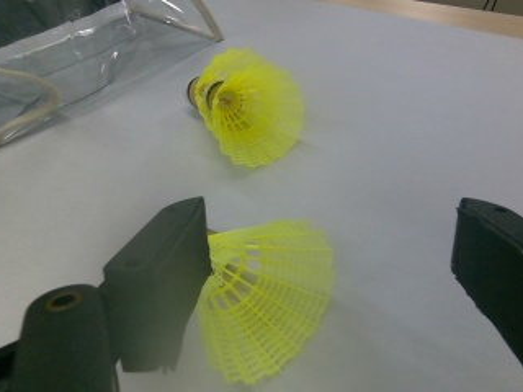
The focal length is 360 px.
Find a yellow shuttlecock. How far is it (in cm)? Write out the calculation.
Location: (244, 93)
Opposite edges: (219, 54), (282, 154)
Size in the image = sqrt((282 - 219)**2 + (154 - 54)**2) = 118 px
Physical size ~ 7.9 cm
Distance = focal length * physical size / size in the image = 360 * 7.9 / 118 = 24.1 cm
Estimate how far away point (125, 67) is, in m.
0.373
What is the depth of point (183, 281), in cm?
7.8
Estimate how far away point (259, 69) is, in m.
0.225
